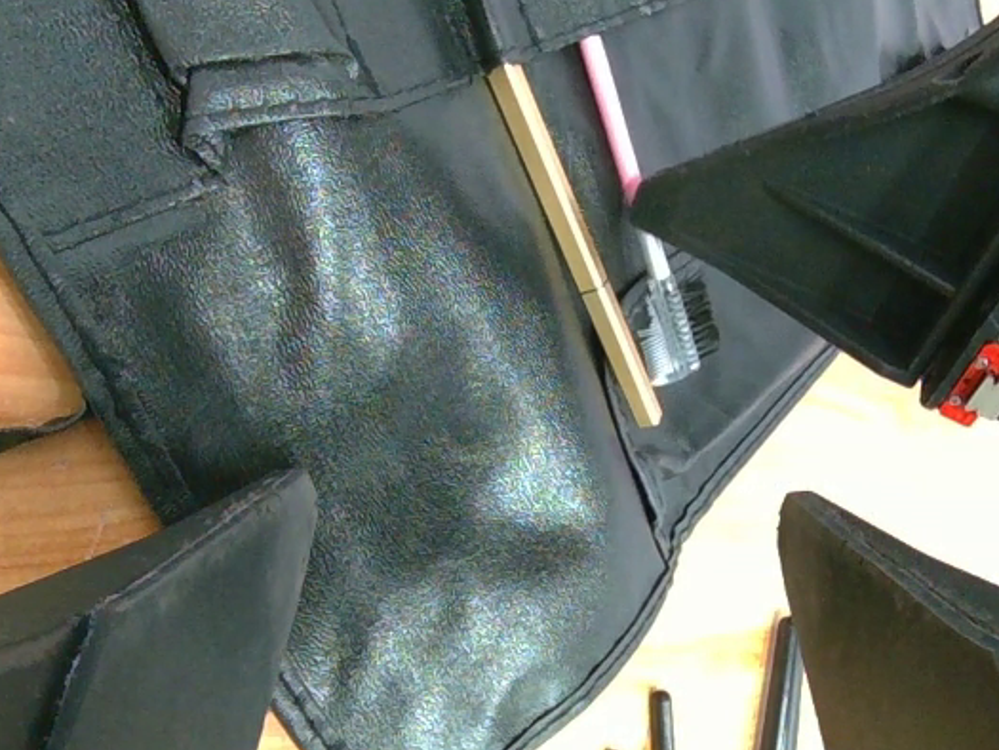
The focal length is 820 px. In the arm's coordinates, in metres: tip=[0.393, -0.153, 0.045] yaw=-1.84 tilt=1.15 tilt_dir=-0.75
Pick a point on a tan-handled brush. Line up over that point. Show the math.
Tan-handled brush: pixel (510, 86)
Where the gripper would land: (429, 493)
Error right in the image ≈ 0.011 m
Error up in the image ≈ 0.089 m
Image right, in the arm's axes = (cos(yaw), sin(yaw)) = (cos(-1.84), sin(-1.84)) = (-0.266, -0.964)
Image up, in the arm's axes = (-sin(yaw), cos(yaw)) = (0.964, -0.266)
Move = error right × image right + error up × image up = 0.011 × (-0.266, -0.964) + 0.089 × (0.964, -0.266) = (0.083, -0.034) m
New position = tip + move = (0.393, -0.153) + (0.083, -0.034) = (0.476, -0.187) m
Distance to move = √(0.083² + (-0.034)²) = 0.090 m
Lined up before moving (within 0.02 m)? 0.090 ≥ 0.02, so no
